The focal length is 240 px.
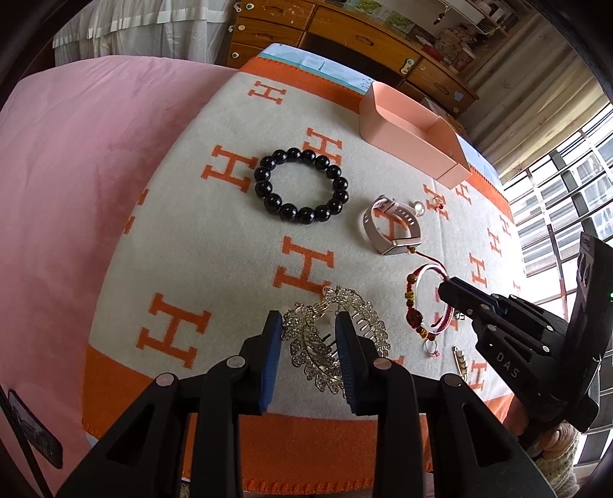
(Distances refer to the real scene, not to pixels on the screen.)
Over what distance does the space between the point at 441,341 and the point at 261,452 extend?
8.15 inches

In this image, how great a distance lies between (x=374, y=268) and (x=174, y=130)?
16.10 inches

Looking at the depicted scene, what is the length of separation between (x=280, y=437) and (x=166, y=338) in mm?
113

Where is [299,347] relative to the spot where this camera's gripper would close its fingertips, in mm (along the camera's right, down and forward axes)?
(-3, 15, -4)

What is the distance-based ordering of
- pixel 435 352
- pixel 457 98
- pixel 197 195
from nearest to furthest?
pixel 197 195
pixel 435 352
pixel 457 98

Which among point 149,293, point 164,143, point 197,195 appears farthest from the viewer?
point 164,143

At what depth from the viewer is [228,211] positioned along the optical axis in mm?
186

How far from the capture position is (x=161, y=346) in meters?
0.138

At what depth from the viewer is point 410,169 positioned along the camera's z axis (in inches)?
11.44

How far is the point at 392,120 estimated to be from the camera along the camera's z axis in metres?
0.326

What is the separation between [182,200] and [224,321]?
0.347 feet

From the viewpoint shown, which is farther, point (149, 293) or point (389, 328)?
point (389, 328)

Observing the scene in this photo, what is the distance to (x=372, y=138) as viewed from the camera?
0.268 m

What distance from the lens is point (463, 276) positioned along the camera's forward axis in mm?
259

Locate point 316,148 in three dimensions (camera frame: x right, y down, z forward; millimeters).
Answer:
(13, -124, 242)

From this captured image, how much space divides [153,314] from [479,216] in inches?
18.69

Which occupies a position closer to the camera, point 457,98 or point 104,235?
point 104,235

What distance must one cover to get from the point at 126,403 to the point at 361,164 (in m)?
0.330

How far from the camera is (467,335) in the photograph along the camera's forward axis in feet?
0.762

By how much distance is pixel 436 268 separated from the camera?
0.186 metres

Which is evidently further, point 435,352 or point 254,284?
point 435,352

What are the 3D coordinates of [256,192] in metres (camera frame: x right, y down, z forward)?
(-0.042, -0.057, 0.193)

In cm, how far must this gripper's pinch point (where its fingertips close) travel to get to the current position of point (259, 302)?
5.3

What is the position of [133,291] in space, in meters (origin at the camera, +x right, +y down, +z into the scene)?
(-0.129, 0.024, 0.141)

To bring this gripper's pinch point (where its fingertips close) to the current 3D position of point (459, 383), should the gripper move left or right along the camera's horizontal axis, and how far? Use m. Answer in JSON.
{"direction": "right", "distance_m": 0.054}

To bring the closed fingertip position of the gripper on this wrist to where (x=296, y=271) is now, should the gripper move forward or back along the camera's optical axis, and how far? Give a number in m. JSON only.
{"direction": "forward", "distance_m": 0.058}

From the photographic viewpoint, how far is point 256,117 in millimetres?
231
